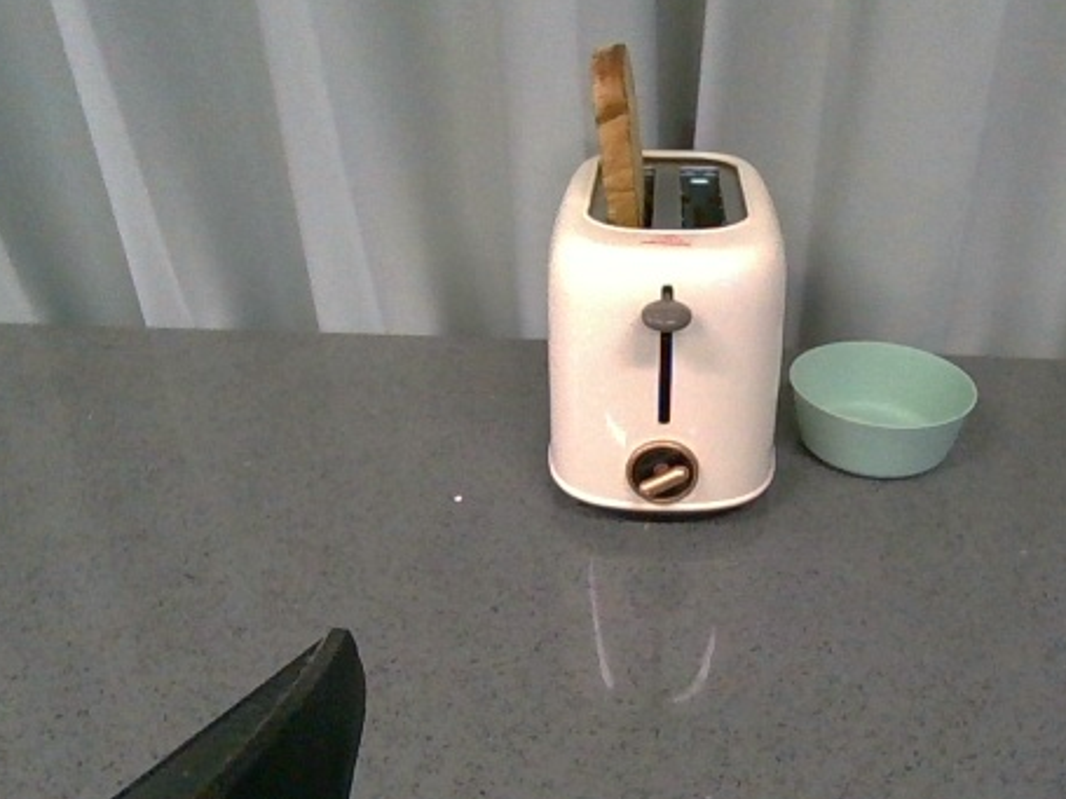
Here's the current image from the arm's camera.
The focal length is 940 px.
the toaster seen at (668, 312) width across - 12 cm.
farther from camera (the pale green bowl seen at (870, 390) vs the brown slice seen at (615, 113)) - The pale green bowl.
the toaster seen at (668, 312) distance to camera - 45 cm.
